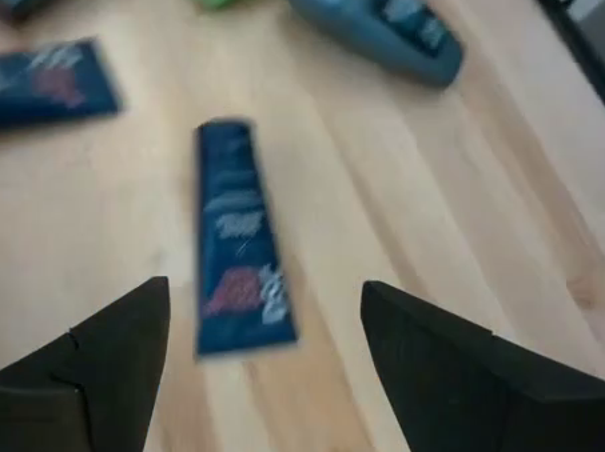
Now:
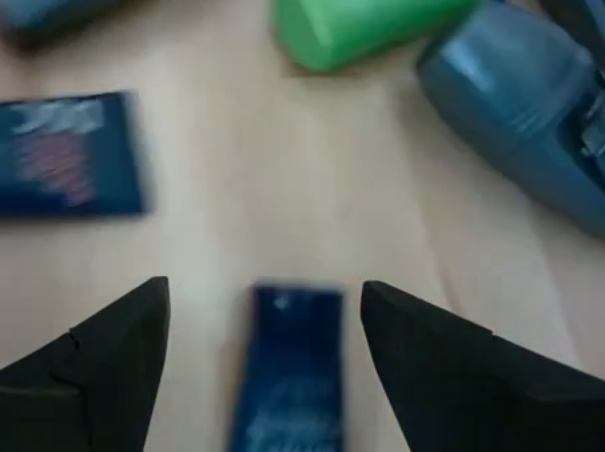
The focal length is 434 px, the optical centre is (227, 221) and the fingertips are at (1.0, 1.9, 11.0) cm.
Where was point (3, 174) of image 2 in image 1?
[24, 93]
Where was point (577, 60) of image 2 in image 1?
out of view
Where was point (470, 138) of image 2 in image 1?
[326, 30]
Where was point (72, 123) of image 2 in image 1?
[60, 60]
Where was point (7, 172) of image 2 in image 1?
[26, 92]
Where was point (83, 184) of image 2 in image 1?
[76, 94]
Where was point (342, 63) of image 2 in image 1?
out of view
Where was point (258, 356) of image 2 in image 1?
[206, 175]
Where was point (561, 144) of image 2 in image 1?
[374, 16]
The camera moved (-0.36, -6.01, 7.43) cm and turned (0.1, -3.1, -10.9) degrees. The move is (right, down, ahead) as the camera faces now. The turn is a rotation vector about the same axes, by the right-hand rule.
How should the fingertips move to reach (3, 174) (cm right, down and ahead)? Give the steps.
In image 1: (24, 93)
Lens distortion: small
Corrected for the turn = (24, 93) rotated by (-0.1, 3.1, 10.9) degrees = (79, 64)
Disparity in y = 64 − 174 = -110 px
Pixels from centre = 64 − 221 = -157 px
Depth = (focal length × move down − pixels from centre × move ahead) / disparity = (434 × (-6.01) − (-157) × 7.43) / (-110) = (-2608.34 − (-1166.51)) / (-110) = -1441.83 / (-110) = 13.1 cm
Right of the camera = (x − centre x) × depth / focal length = (3 − 227) × 13.1 / 434 = -6.8 cm
Down from the camera = (y − centre y) × depth / focal length = (174 − 221) × 13.1 / 434 = -1.4 cm
Offset = (right, down, depth) − fingertips = (-6.8, -1.4, 13.1) − (1.0, 1.9, 11.0) = (-7.8, -3.3, 2.1) cm
If I closed now, would that point be between the fingertips? no
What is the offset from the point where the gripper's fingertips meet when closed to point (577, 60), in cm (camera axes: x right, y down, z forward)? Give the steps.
In image 1: out of view, so can't triangulate
Depth by eye ≈ 14.0 cm
Right of the camera ≈ 11.5 cm
Down from the camera ≈ -5.3 cm
Offset = (right, down, depth) − fingertips = (11.5, -5.3, 14.0) − (1.0, 1.9, 11.0) = (10.5, -7.2, 3.0) cm
If I closed now, would that point be between the fingertips? no
